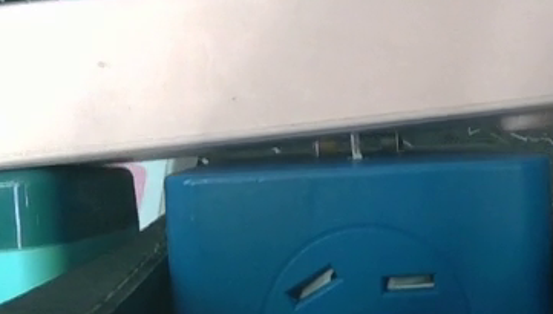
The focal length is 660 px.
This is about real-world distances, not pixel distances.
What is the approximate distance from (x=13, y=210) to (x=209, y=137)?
0.112 ft

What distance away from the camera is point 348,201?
0.097 m

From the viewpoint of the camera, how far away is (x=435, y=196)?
96 millimetres

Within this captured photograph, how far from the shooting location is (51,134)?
111 mm

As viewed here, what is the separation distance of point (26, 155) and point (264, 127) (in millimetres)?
38

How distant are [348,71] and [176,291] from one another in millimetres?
42

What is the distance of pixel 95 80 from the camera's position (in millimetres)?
110

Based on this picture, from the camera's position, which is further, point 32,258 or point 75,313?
point 32,258

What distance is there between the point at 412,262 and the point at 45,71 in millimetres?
65

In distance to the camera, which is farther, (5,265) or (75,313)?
(5,265)

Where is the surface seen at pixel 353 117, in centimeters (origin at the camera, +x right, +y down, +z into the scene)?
(1.2, -0.6, 10.2)

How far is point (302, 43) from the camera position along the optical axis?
104 mm

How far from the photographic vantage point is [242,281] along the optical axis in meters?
0.100

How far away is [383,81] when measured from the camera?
0.102 metres

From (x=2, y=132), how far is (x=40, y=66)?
12 millimetres

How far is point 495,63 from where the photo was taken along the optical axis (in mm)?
99

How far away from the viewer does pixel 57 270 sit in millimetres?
114

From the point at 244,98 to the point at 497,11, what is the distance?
0.042 metres

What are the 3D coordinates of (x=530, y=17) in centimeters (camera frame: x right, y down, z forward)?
(4.0, -2.2, 9.8)

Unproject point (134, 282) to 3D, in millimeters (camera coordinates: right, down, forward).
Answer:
(-20, 18, 100)
